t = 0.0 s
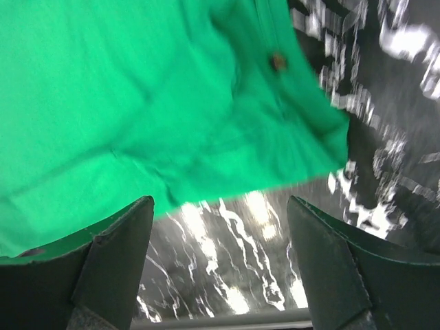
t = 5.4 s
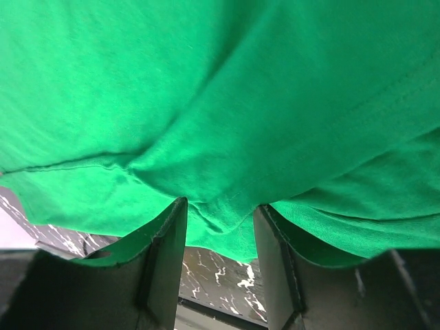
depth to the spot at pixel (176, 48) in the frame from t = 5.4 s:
5.2 inches
